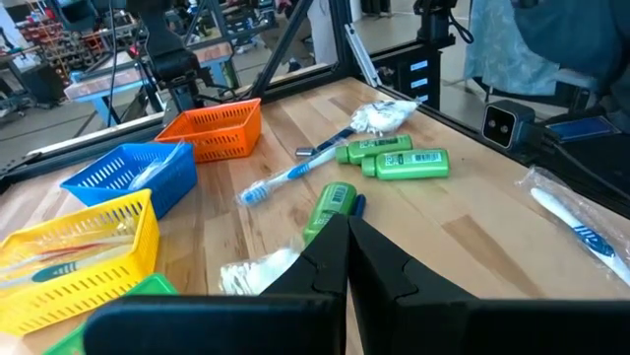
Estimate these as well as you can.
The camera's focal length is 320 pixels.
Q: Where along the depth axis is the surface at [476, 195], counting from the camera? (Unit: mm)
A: I'd say 338 millimeters.
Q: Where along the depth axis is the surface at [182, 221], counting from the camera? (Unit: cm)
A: Depth: 40.7 centimeters.
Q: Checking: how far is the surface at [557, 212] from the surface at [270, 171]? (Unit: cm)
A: Straight line: 34.3 centimeters.
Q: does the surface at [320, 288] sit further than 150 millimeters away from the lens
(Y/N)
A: N.
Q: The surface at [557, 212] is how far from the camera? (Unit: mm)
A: Depth: 290 millimeters.
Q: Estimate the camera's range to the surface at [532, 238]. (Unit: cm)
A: Approximately 28.0 centimeters.
